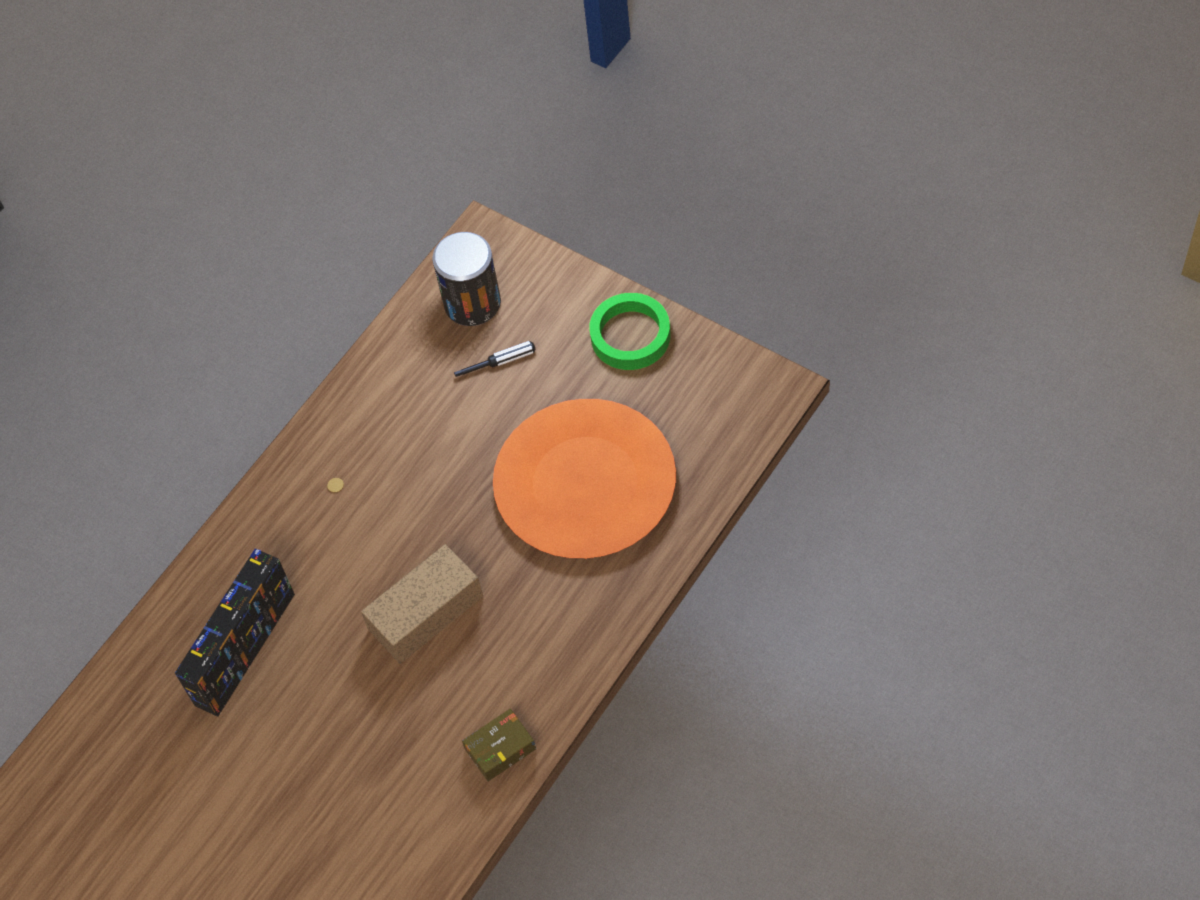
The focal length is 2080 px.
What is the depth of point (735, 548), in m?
3.54
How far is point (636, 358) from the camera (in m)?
2.60
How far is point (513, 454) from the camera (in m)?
2.55
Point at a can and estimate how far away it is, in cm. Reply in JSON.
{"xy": [467, 278], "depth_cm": 257.4}
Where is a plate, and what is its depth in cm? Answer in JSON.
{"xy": [584, 478], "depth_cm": 253.6}
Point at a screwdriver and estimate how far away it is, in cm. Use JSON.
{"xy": [501, 357], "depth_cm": 262.0}
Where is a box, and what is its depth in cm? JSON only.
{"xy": [235, 632], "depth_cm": 237.4}
